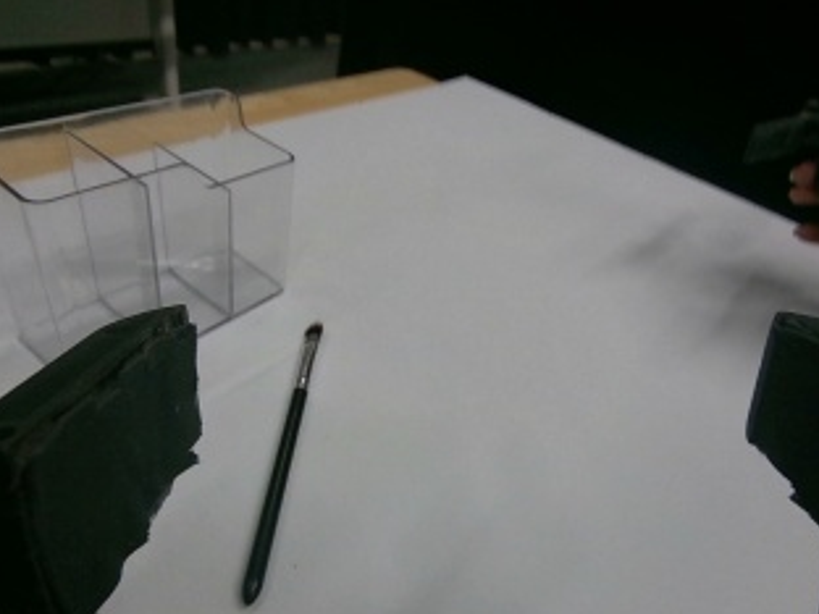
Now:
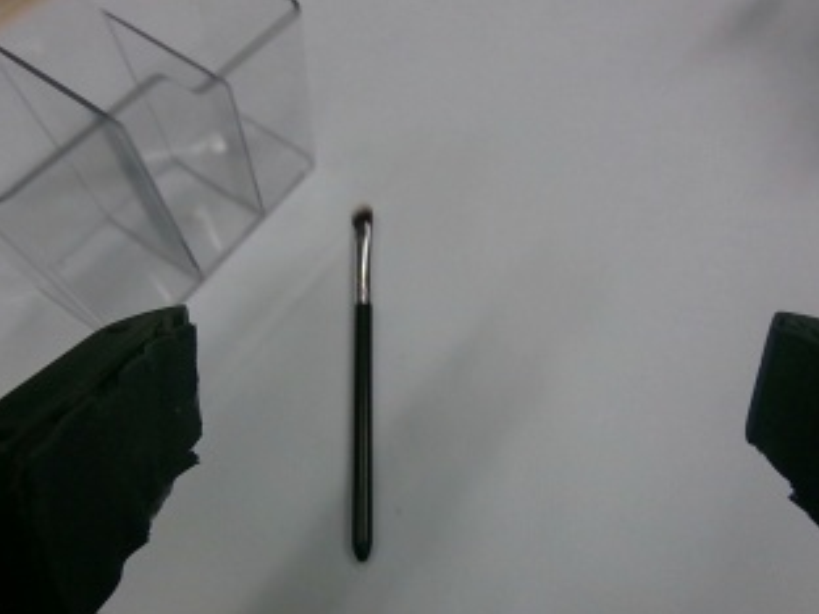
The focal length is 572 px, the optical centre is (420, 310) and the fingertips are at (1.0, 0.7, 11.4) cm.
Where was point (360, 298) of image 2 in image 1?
[299, 386]
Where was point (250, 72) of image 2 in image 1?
[248, 190]
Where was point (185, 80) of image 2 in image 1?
[199, 175]
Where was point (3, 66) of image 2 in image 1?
[70, 146]
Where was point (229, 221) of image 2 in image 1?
[202, 317]
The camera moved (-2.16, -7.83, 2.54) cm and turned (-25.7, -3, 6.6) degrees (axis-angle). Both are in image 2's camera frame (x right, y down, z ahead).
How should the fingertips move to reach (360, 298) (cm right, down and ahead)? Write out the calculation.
In image 1: (299, 386)
Lens distortion: small
With the camera's turn undone = (299, 386) rotated by (25.7, 3, -6.6) degrees = (321, 136)
Shift in y = 136 − 298 = -162 px
Pixels from centre = 136 − 310 = -174 px
Depth = (focal length × move down − pixels from centre × move ahead) ÷ shift = (572 × (-7.83) − (-174) × 2.54) ÷ (-162) = (-4478.76 − (-441.96)) ÷ (-162) = -4036.8 ÷ (-162) = 24.9 cm
Right of the camera = (x − centre x) × depth ÷ focal length = (360 − 420) × 24.9 ÷ 572 = -2.6 cm
Down from the camera = (y − centre y) × depth ÷ focal length = (298 − 310) × 24.9 ÷ 572 = -0.5 cm
Offset = (right, down, depth) − fingertips = (-2.6, -0.5, 24.9) − (1.0, 0.7, 11.4) = (-3.6, -1.2, 13.5) cm
If I closed now, would that point be between the fingertips? no
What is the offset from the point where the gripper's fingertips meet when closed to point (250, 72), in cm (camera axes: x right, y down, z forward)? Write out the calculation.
In image 1: (248, 190)
Lens distortion: small
With the camera's turn undone = (248, 190) rotated by (25.7, 3, -6.6) degrees = (215, -98)
Shift in y = -98 − 72 = -170 px
Pixels from centre = -98 − 310 = -408 px
Depth = (focal length × move down − pixels from centre × move ahead) ÷ shift = (572 × (-7.83) − (-408) × 2.54) ÷ (-170) = (-4478.76 − (-1036.32)) ÷ (-170) = -3442.44 ÷ (-170) = 20.2 cm
Right of the camera = (x − centre x) × depth ÷ focal length = (250 − 420) × 20.2 ÷ 572 = -6.0 cm
Down from the camera = (y − centre y) × depth ÷ focal length = (72 − 310) × 20.2 ÷ 572 = -8.4 cm
Offset = (right, down, depth) − fingertips = (-6.0, -8.4, 20.2) − (1.0, 0.7, 11.4) = (-7.0, -9.1, 8.8) cm
If I closed now, would that point be between the fingertips? no
